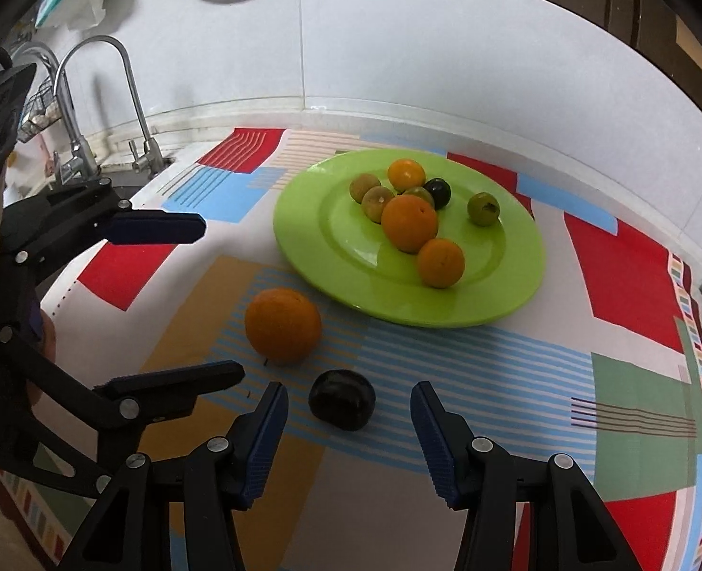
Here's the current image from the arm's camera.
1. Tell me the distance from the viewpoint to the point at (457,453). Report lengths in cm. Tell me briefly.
From where the picture was taken, the point at (457,453) is about 7.0 centimetres away.
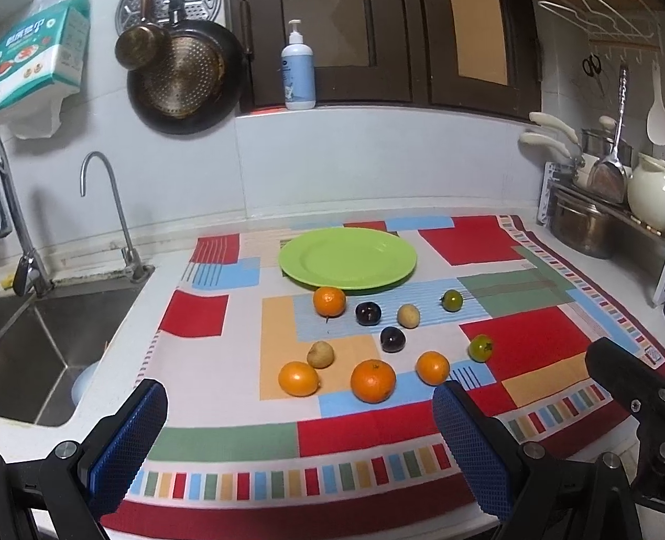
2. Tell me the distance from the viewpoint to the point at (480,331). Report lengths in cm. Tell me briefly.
From where the picture was taken, the point at (480,331) is about 36.1 centimetres away.
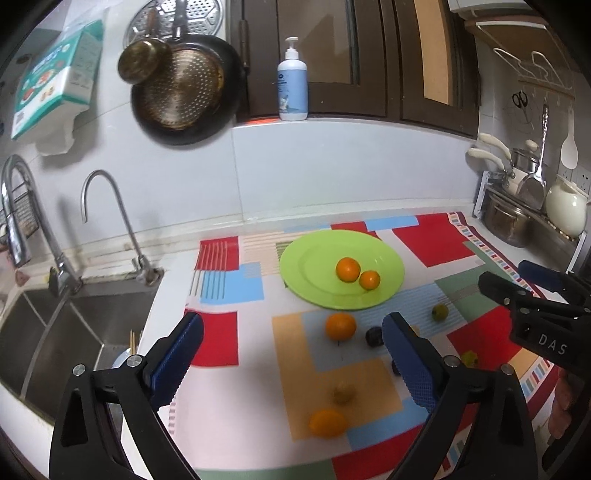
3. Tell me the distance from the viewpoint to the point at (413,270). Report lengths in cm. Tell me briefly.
From where the picture was taken, the point at (413,270) is about 38.6 centimetres away.
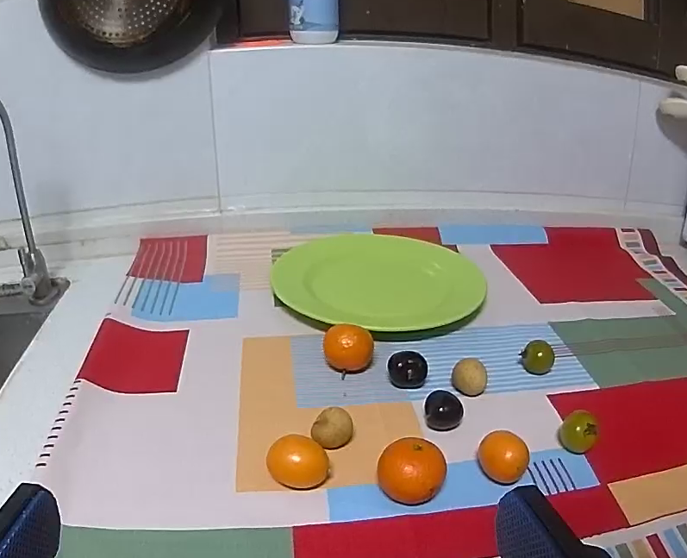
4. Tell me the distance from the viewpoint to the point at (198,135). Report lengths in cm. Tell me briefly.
From where the picture was taken, the point at (198,135) is about 60.5 centimetres away.
